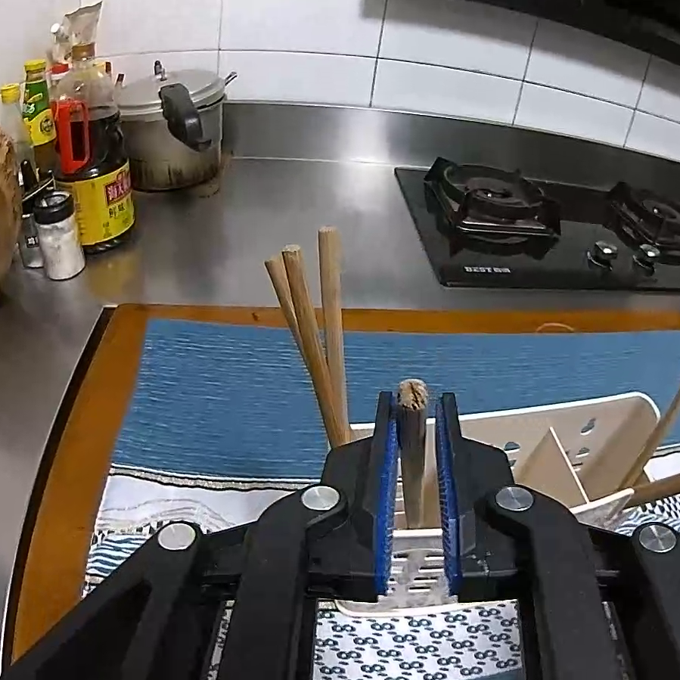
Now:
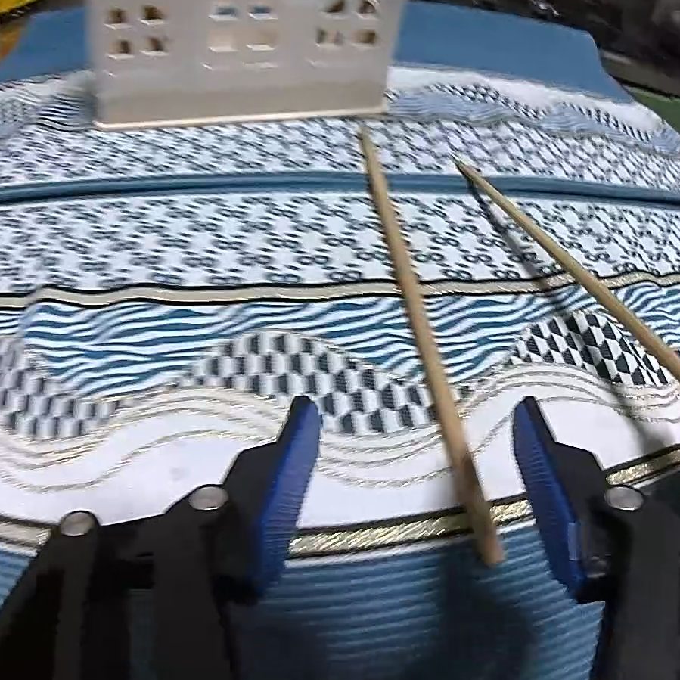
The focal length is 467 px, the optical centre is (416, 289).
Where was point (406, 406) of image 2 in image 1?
out of view
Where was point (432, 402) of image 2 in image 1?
out of view
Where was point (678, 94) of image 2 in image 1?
out of view
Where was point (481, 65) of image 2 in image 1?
hidden
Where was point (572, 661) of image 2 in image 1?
out of view
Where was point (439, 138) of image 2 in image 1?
hidden
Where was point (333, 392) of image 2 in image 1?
out of view
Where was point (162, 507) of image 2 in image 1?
out of view
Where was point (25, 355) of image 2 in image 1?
out of view
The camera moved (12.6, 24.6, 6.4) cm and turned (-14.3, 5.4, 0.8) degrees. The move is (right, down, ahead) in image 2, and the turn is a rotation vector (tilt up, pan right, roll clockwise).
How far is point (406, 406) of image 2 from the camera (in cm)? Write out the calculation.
Match in image 1: out of view, so can't triangulate
Depth: about 16.1 cm
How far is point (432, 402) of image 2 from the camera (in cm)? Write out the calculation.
Match in image 1: out of view, so can't triangulate
Depth: about 16.5 cm
